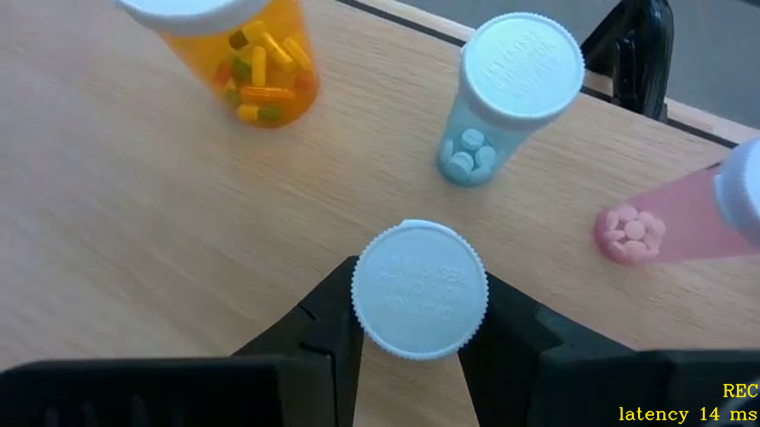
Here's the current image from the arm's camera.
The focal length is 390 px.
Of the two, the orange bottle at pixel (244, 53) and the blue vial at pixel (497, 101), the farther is the orange bottle.
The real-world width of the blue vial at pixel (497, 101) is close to 2.3 centimetres.
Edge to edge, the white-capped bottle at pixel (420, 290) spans 2.6 centimetres.
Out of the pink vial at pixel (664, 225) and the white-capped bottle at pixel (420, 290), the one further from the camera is the pink vial.
